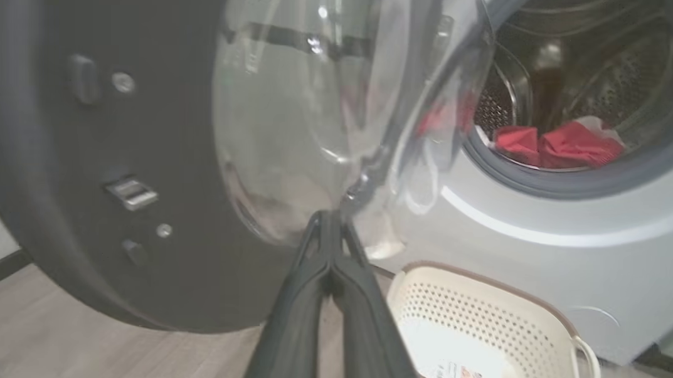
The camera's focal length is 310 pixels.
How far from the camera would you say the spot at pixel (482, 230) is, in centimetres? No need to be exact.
57 cm
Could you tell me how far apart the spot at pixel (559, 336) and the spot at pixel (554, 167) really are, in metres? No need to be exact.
0.30 m
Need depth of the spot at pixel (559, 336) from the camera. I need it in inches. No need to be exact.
20 in
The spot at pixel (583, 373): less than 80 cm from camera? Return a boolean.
True
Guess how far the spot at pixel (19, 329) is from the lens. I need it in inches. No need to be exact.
23 in
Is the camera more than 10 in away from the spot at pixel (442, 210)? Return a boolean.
True
